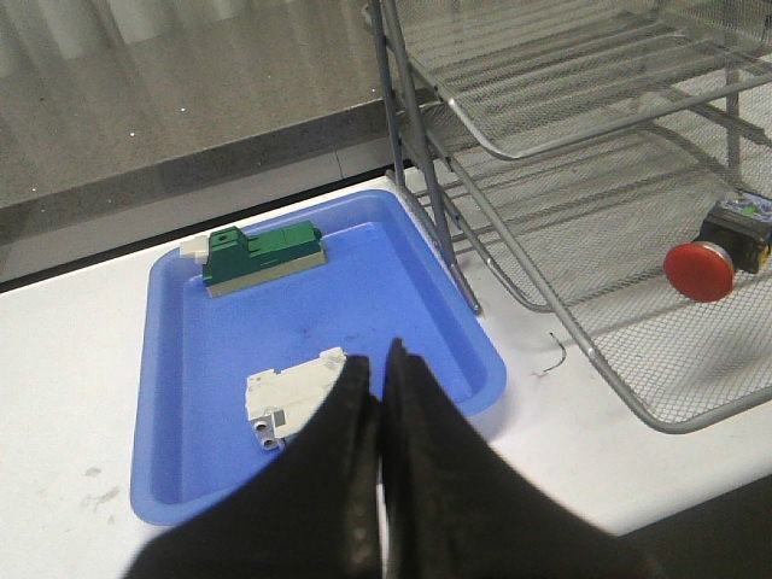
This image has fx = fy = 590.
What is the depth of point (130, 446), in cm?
45.0
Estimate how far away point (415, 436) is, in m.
0.085
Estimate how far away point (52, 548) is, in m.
0.392
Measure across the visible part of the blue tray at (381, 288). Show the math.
Actual span ≈ 25.7 cm
Opposite edges: (138, 400), (452, 284)
Span in pixels = √((452 − 138)² + (400 − 284)²) = 335 px
